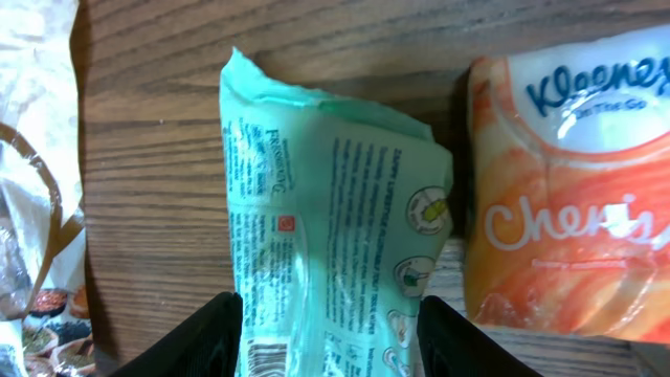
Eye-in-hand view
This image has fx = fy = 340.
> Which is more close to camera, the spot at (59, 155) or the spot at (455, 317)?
spot at (455, 317)
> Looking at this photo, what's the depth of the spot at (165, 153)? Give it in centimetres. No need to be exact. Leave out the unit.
14
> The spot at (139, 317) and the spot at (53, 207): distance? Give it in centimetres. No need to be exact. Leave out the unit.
7
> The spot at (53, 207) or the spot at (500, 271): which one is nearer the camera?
spot at (500, 271)
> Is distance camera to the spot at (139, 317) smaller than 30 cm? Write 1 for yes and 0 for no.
1
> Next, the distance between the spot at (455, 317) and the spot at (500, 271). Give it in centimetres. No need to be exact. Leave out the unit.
2
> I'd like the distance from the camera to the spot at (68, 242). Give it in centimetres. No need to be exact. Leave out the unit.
16
